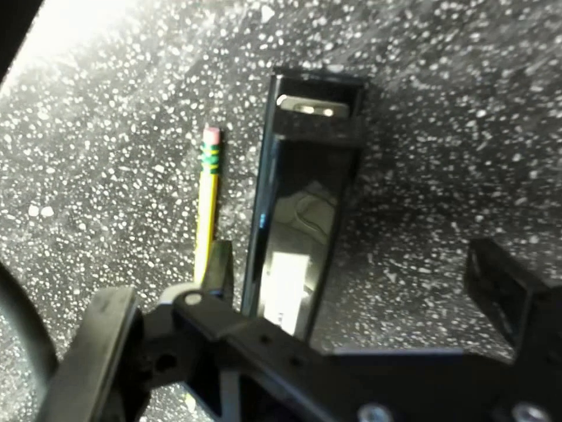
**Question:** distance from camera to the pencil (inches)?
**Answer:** 7.6

